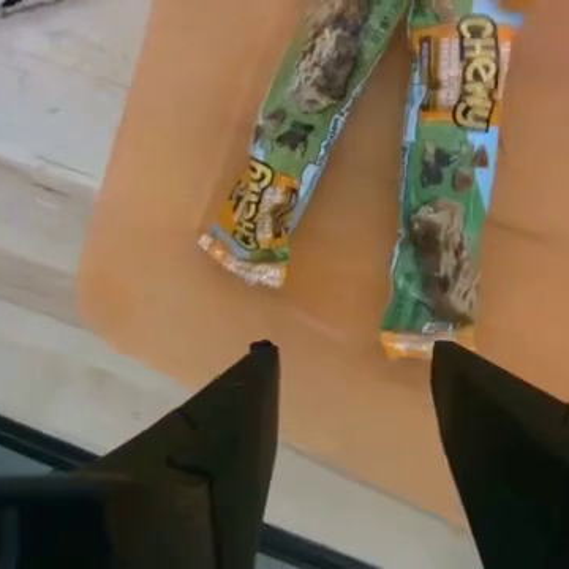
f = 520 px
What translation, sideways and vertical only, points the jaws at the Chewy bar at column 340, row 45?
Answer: 3 mm to the left, 68 mm up.
